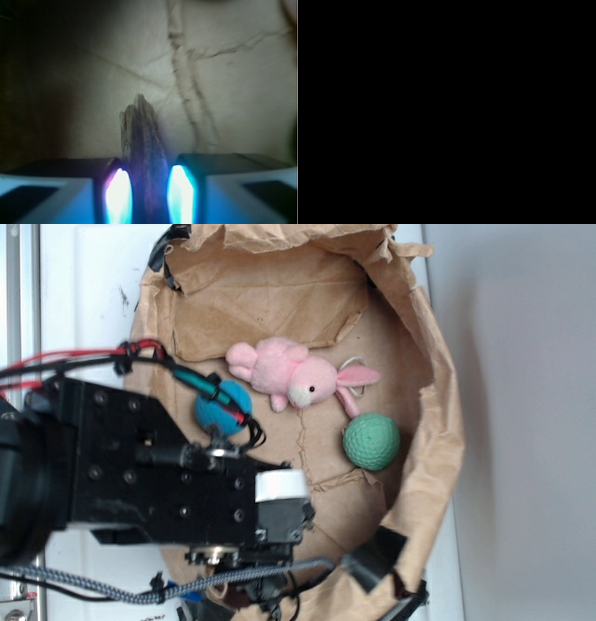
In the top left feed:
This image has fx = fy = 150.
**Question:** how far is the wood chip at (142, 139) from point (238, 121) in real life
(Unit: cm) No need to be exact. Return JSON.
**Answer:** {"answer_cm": 5}

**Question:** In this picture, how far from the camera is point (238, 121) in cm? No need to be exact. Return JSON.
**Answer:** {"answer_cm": 7}

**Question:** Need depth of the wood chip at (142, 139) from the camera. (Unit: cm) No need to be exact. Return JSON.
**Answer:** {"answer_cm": 8}

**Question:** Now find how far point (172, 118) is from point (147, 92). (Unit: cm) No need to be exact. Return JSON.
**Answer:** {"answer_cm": 2}

